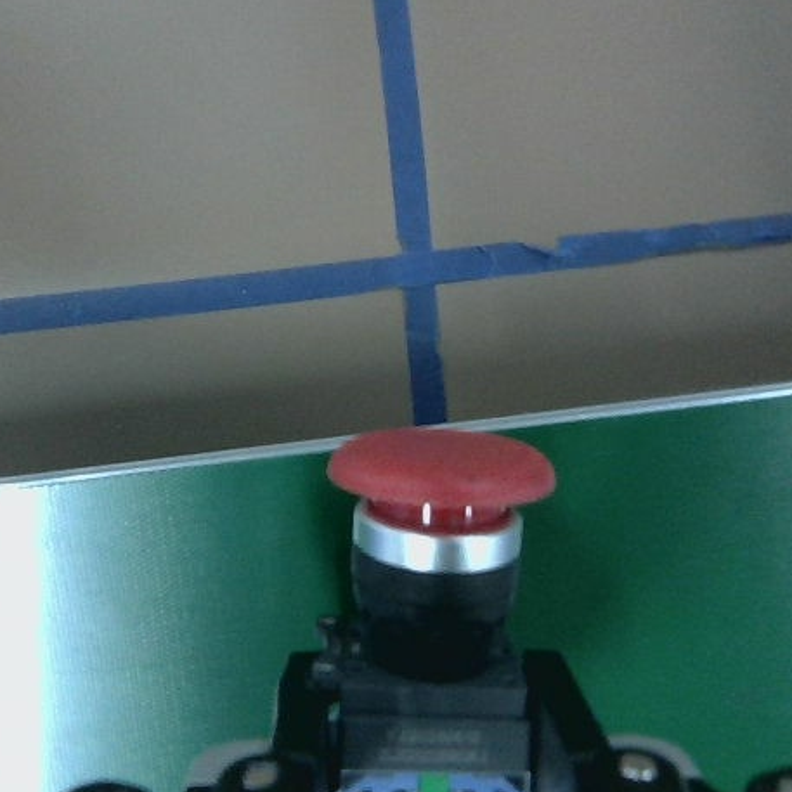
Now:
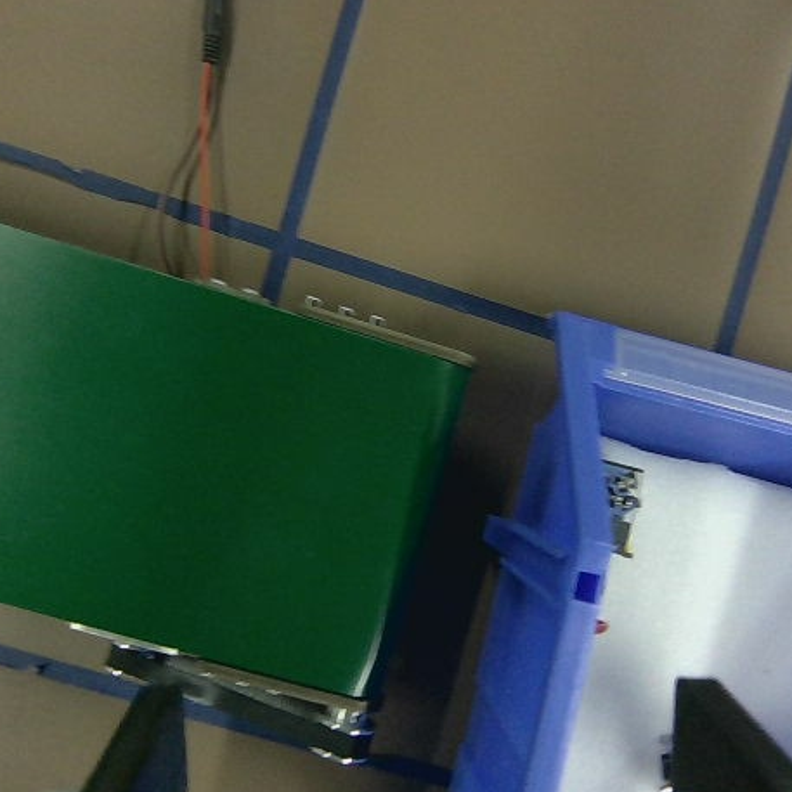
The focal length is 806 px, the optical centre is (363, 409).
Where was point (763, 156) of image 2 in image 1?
out of view
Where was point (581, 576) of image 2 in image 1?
out of view
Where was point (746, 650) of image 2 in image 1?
out of view
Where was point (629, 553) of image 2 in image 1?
out of view
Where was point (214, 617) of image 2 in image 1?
out of view
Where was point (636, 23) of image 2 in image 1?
out of view
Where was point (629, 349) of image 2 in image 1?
out of view
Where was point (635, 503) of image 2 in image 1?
out of view
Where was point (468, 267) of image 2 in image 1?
out of view
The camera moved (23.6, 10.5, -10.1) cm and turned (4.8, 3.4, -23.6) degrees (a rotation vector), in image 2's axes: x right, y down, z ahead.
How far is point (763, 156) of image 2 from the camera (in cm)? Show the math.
Match in image 1: out of view, so can't triangulate
Depth by eye ≈ 42.6 cm
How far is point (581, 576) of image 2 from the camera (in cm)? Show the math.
Match in image 1: out of view, so can't triangulate
Depth by eye ≈ 27.8 cm
